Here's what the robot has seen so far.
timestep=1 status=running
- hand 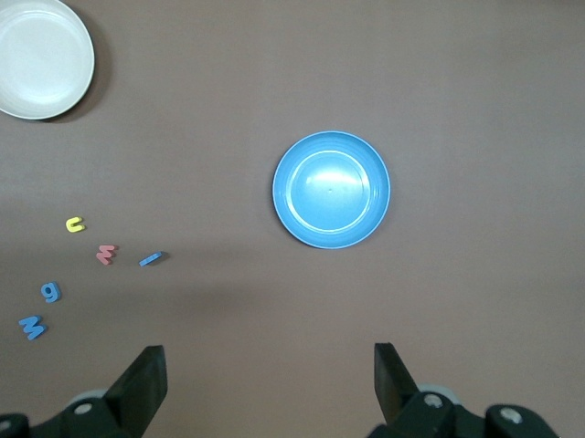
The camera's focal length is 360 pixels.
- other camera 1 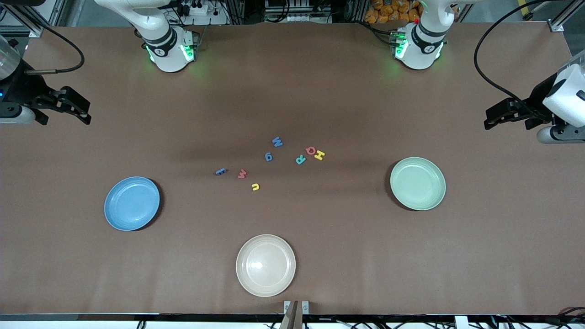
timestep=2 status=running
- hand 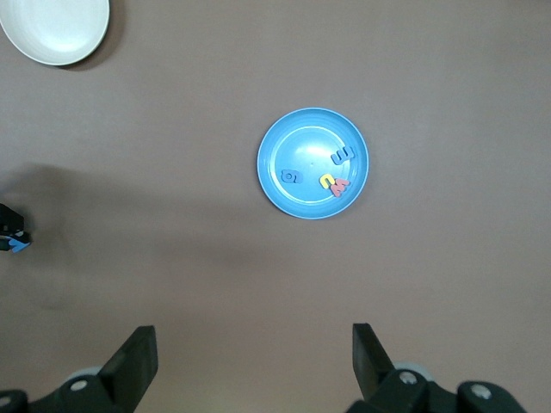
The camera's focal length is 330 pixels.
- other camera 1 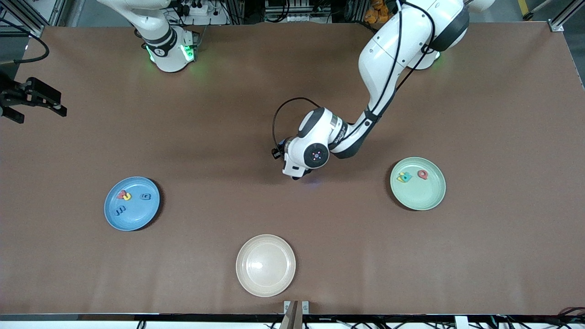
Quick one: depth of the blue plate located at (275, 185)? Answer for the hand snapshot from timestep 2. I'd estimate 24.1 inches.
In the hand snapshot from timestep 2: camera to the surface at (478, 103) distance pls It's 23.3 inches away.
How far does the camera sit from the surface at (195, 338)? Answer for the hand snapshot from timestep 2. Estimated at 26.1 inches.
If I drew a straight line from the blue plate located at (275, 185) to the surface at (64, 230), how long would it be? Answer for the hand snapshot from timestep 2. Looks like 16.8 inches.
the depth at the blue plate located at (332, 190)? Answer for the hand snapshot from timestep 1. 24.0 inches from the camera.
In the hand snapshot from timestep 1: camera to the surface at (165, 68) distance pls It's about 23.4 inches away.
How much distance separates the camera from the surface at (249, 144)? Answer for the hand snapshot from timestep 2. Around 24.2 inches.
